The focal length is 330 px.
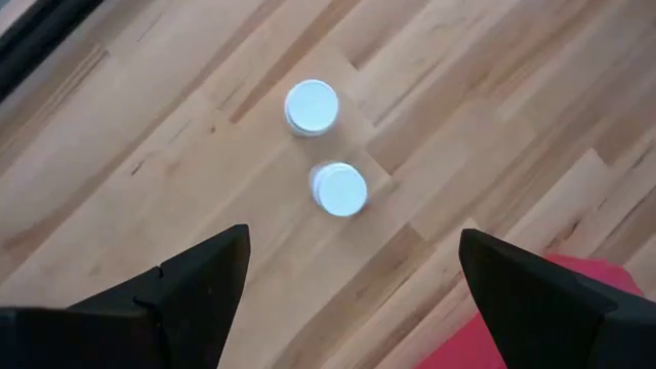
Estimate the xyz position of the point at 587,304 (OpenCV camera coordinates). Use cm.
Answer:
(4.9, 2.2, 6.2)

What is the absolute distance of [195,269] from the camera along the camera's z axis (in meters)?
0.074

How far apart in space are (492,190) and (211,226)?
279 millimetres

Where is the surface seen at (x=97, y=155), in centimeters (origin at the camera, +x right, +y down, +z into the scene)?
(-19.9, -2.7, 28.1)

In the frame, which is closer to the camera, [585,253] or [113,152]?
[113,152]

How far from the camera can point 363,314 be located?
33.4 centimetres

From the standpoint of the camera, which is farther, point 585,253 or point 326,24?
point 585,253

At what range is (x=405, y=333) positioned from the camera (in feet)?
1.128

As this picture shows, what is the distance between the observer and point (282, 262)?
1.037 ft

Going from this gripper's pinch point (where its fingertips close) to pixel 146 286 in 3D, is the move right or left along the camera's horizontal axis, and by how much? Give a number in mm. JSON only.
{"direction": "left", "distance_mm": 47}

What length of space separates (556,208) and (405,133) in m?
0.188

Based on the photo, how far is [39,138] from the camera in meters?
0.273

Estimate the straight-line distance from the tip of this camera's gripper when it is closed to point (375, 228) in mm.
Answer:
219

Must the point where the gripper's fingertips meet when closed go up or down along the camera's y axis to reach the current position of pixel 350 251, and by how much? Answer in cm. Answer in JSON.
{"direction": "down", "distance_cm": 4.4}

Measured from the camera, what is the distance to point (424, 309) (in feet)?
1.127

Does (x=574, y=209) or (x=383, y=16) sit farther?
(x=574, y=209)

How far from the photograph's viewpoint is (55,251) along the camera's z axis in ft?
0.937

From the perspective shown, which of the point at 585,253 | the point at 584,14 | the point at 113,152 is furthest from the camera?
the point at 585,253

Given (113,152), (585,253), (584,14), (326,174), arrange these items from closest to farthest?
1. (326,174)
2. (113,152)
3. (584,14)
4. (585,253)

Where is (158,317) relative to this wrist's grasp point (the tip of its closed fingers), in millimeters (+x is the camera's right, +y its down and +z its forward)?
(-41, 4, -51)

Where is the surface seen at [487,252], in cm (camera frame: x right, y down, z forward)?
(4.4, 1.8, 9.2)

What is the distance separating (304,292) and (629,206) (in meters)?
0.369

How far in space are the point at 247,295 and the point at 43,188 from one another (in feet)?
0.647

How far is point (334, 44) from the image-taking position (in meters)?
0.298

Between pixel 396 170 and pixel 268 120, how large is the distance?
0.424 ft

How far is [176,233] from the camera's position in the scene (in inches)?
11.76

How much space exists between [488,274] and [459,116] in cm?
26.3
